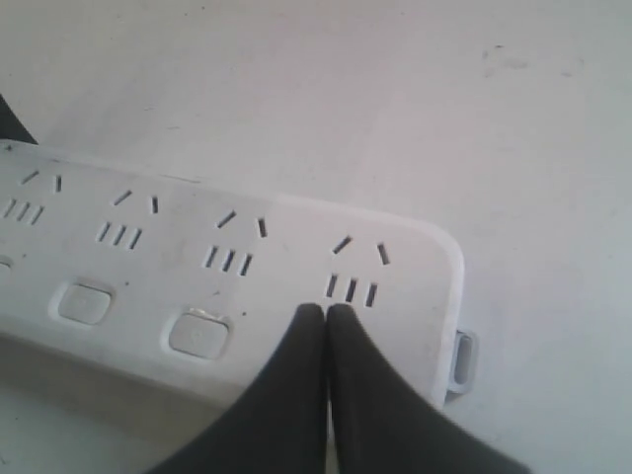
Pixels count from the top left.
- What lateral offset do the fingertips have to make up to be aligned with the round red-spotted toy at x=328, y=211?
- not in this picture
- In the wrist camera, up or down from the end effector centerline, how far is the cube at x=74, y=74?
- no cube visible
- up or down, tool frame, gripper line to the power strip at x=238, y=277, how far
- 0.2 in up
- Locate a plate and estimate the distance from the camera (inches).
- not in the image
